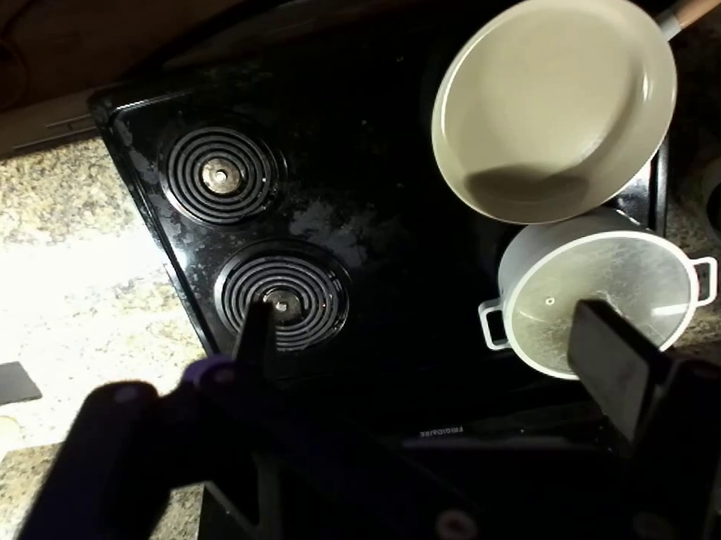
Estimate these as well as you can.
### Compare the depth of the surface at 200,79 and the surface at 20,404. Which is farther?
the surface at 20,404

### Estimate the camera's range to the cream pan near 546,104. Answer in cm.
about 75.3 centimetres

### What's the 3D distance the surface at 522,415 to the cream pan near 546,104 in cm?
about 45.3 centimetres

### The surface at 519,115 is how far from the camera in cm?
about 75.9 centimetres

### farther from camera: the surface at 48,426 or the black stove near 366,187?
the surface at 48,426

